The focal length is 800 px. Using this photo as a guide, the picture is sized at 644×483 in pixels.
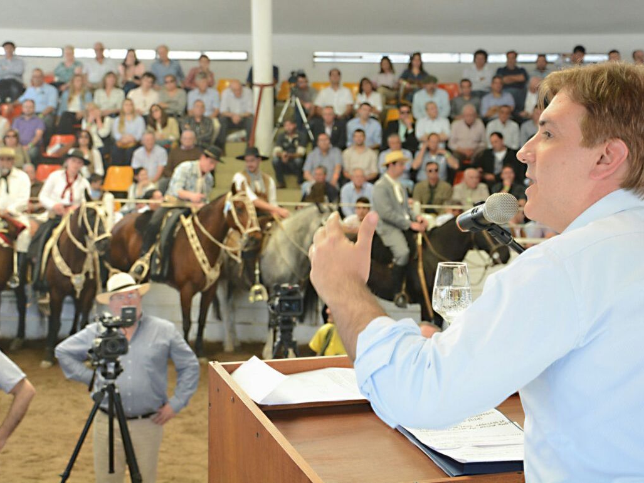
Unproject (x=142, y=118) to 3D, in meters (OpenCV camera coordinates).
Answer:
(-2.74, -1.89, 12.26)

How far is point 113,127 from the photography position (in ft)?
40.1

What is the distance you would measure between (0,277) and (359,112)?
581 cm

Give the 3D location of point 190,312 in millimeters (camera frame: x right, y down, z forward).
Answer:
(-1524, 820, 9314)

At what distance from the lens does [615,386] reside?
1.10 m

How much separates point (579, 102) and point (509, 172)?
9.61 metres

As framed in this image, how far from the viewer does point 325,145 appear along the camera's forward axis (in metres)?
11.7

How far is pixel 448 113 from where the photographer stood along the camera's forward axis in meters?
12.6

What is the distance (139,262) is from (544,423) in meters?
7.85

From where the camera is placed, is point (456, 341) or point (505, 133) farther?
point (505, 133)

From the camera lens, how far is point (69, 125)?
12364 millimetres

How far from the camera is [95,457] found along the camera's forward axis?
14.4 ft

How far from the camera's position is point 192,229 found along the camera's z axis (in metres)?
8.74

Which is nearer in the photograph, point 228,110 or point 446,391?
point 446,391

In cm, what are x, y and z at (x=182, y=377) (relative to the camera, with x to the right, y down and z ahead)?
(-81, 79, 464)

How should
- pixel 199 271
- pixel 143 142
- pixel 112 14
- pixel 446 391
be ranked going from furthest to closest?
pixel 112 14 > pixel 143 142 > pixel 199 271 > pixel 446 391

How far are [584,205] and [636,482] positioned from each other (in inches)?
16.4

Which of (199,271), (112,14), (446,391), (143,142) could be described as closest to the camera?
(446,391)

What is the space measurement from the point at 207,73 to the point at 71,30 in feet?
12.3

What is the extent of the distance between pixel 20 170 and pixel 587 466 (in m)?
10.2

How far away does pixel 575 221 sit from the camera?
125 cm

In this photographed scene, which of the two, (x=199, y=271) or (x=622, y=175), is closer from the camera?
(x=622, y=175)

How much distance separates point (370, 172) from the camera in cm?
1137
